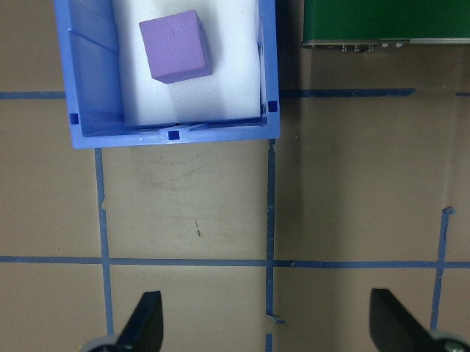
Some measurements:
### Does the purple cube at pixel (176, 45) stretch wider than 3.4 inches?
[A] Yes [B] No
[B]

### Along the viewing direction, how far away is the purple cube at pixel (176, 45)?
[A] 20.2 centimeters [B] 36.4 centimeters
[B]

